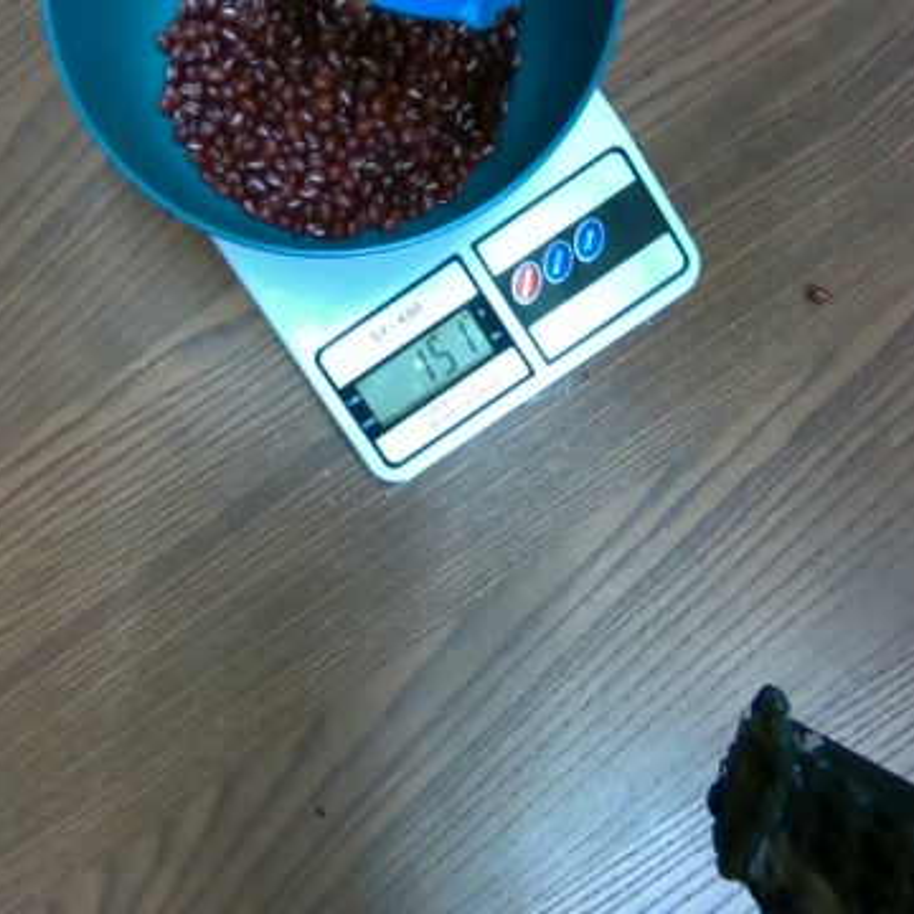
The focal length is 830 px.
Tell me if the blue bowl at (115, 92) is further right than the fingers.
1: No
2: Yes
1: No

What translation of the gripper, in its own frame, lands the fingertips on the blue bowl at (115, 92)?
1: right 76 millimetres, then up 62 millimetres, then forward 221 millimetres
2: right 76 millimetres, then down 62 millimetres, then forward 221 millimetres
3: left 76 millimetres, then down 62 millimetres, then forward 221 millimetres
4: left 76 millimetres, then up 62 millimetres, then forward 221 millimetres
4: left 76 millimetres, then up 62 millimetres, then forward 221 millimetres

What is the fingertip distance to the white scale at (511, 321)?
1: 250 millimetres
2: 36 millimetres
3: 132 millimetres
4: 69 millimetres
1: 250 millimetres

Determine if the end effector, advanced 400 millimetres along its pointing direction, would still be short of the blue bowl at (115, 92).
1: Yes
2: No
2: No

